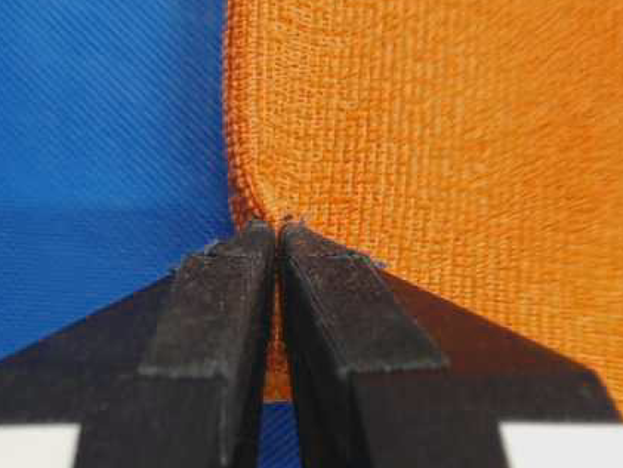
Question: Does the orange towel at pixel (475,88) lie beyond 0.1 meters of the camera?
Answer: yes

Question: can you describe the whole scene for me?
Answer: two black gripper fingers come up from the bottom and nearly meet near the middle, right at the edge of some textured orange cloth. the left side is a blue surface with fine diagonal lines, and there are whitish patches in the two bottom corners.

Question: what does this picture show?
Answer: a close-up of a dark gripper with its two fingers at the edge of an orange woven cloth, with a blue surface beside it.

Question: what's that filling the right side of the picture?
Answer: it's a piece of orange fabric with a ribbed, woven texture.

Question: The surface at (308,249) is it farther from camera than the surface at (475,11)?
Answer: no

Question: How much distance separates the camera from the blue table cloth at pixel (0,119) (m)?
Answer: From where the picture was taken, the blue table cloth at pixel (0,119) is about 0.179 meters away.

